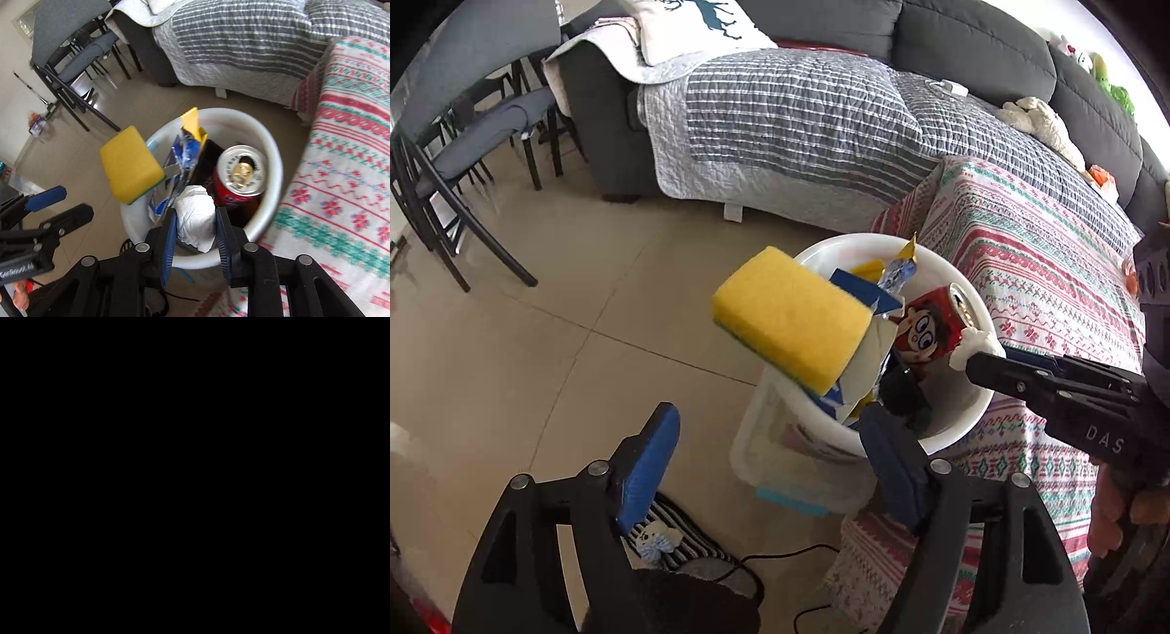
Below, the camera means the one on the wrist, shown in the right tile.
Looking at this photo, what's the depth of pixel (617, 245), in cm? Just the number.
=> 64.1
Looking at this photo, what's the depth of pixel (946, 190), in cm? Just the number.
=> 34.9
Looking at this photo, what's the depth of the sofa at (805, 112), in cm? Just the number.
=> 40.0
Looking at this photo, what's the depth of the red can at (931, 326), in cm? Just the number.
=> 20.1
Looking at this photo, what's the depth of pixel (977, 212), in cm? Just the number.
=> 27.6
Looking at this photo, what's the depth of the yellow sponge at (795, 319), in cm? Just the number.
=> 16.2
